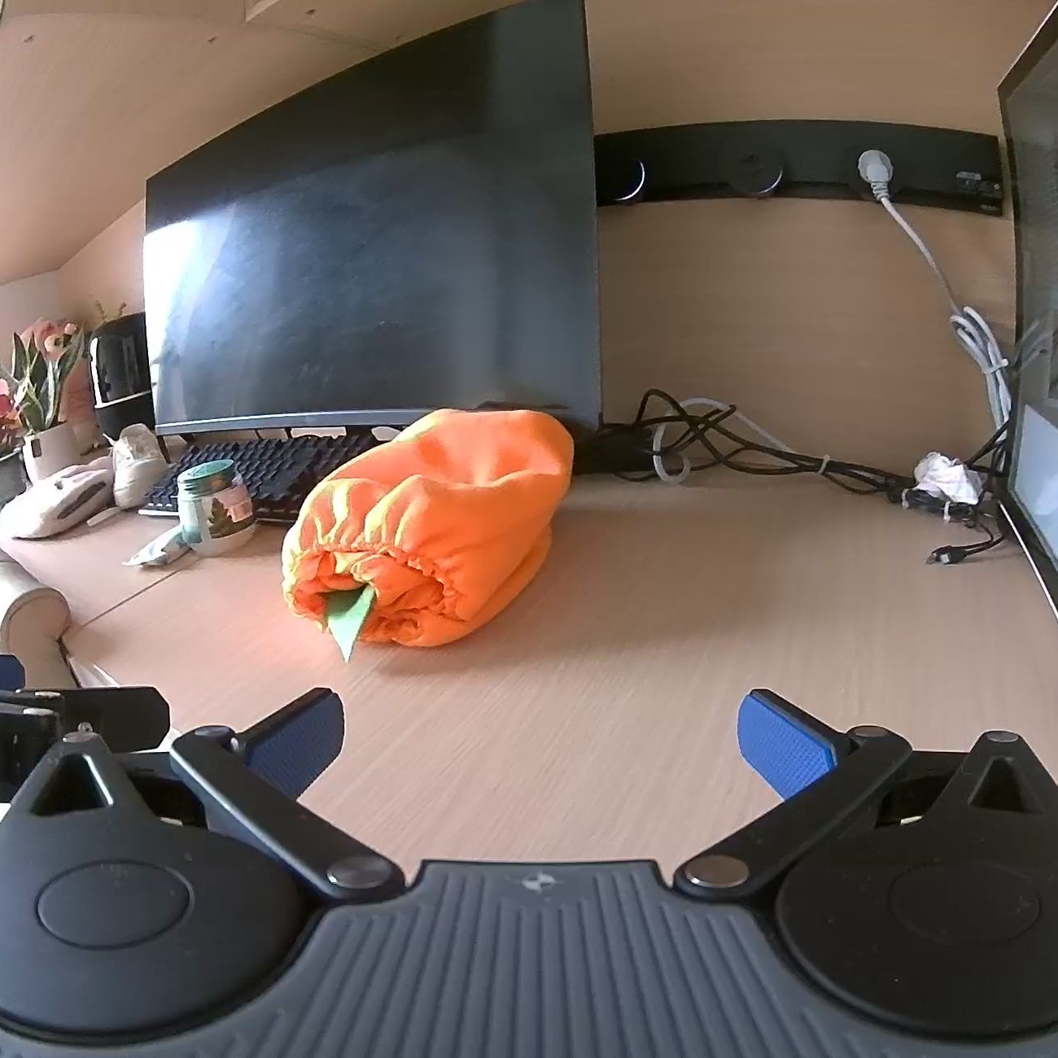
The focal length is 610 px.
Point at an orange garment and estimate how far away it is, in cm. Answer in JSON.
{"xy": [438, 519], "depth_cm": 35.9}
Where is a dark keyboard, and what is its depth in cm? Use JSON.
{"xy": [279, 468], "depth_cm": 62.1}
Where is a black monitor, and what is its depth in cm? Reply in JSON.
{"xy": [378, 251], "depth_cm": 51.0}
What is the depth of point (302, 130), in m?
0.496
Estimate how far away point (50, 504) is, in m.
0.635
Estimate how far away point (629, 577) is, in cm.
43.7
